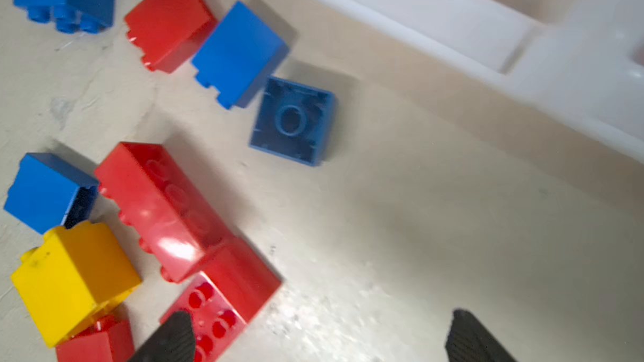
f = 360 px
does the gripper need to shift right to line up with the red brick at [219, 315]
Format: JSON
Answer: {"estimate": false}
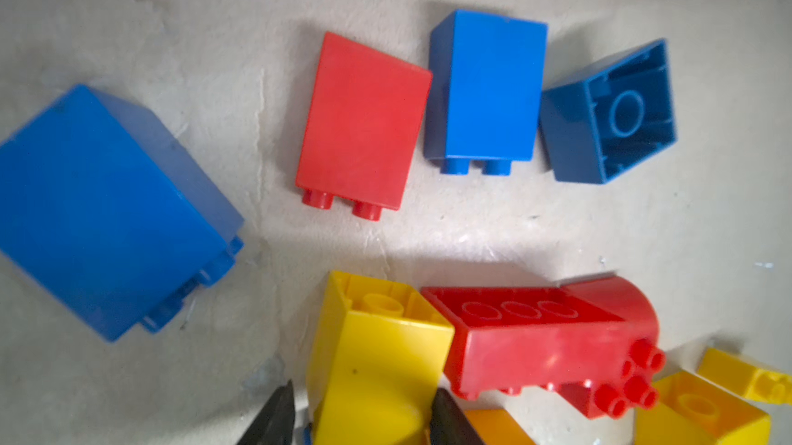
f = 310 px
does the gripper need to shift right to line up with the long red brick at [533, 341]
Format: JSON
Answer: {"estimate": true}
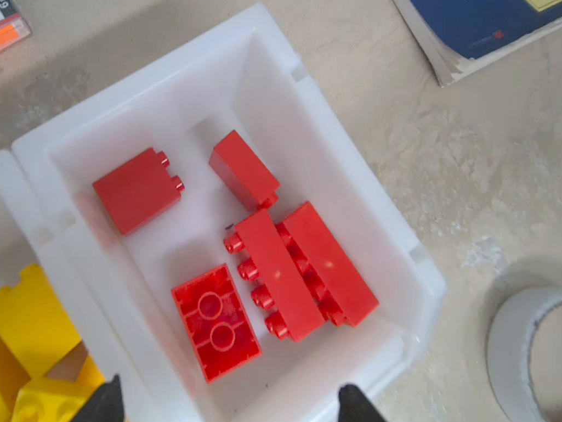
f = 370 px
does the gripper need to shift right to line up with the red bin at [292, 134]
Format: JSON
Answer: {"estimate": true}
